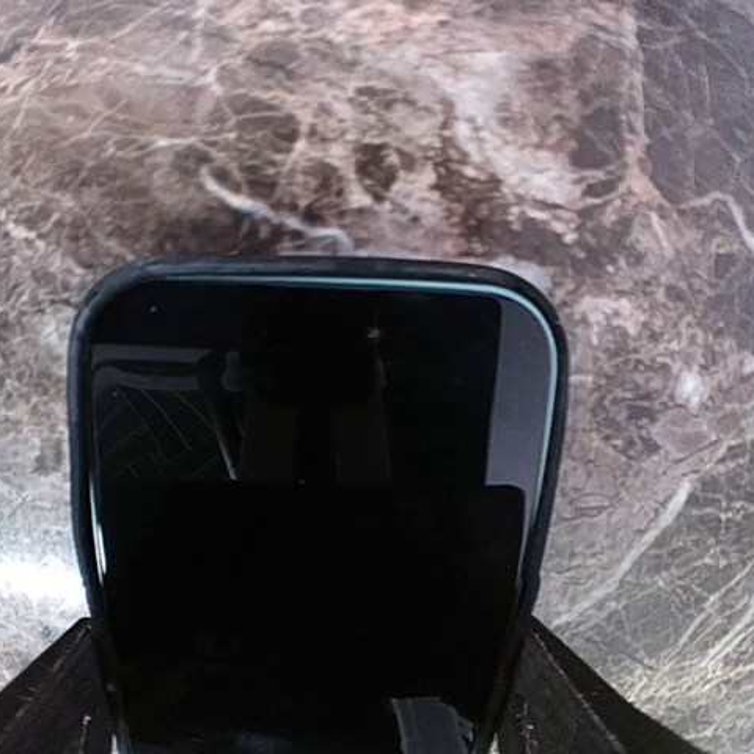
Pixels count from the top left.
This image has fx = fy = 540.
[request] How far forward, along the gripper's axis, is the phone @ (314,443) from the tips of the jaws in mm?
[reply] 11 millimetres
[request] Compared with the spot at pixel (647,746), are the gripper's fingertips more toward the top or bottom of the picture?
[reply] top
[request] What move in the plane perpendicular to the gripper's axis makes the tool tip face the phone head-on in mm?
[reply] 2 millimetres to the right / 41 millimetres up
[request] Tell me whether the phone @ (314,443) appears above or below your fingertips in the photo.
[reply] above
